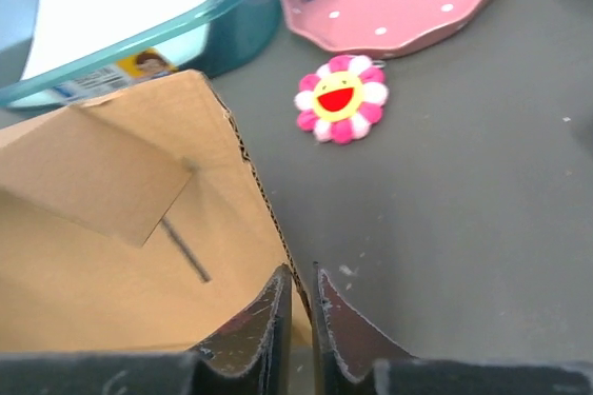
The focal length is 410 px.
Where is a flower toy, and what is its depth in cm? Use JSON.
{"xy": [340, 99], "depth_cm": 30.7}
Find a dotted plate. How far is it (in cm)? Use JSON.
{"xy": [394, 8], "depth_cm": 33.2}
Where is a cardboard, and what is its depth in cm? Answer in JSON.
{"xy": [78, 156], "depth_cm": 16.4}
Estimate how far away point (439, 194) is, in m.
0.272
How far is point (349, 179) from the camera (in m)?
0.301
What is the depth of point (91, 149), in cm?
16.8
